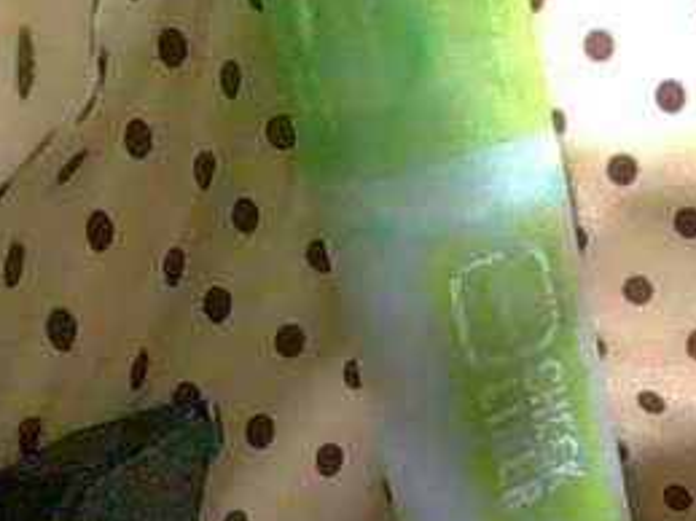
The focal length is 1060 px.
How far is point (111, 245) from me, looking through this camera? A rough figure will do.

10 centimetres

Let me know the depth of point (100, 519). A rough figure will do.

8 centimetres

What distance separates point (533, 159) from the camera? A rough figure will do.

11 centimetres

